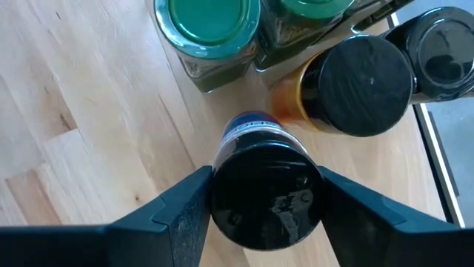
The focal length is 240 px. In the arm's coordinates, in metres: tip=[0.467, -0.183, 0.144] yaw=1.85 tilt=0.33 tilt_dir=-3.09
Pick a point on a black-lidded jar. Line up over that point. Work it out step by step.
Black-lidded jar: pixel (266, 188)
Going straight down, the gripper lands at: (265, 177)
Gap right in the picture ≈ -0.003 m
Gap up in the picture ≈ 0.000 m
Picture right, in the arm's axes = (cos(yaw), sin(yaw)) = (cos(1.85), sin(1.85)) = (-0.276, 0.961)
Picture up, in the arm's axes = (-sin(yaw), cos(yaw)) = (-0.961, -0.276)
Move = gap right × picture right + gap up × picture up = -0.003 × (-0.276, 0.961) + 0.000 × (-0.961, -0.276) = (0.001, -0.003) m
Goal = tip + move = (0.467, -0.183) + (0.001, -0.003) = (0.468, -0.186) m
Length of the move = √(0.001² + (-0.003)²) = 0.003 m
Lined up before the move (within 0.02 m)? 0.003 < 0.02, so yes
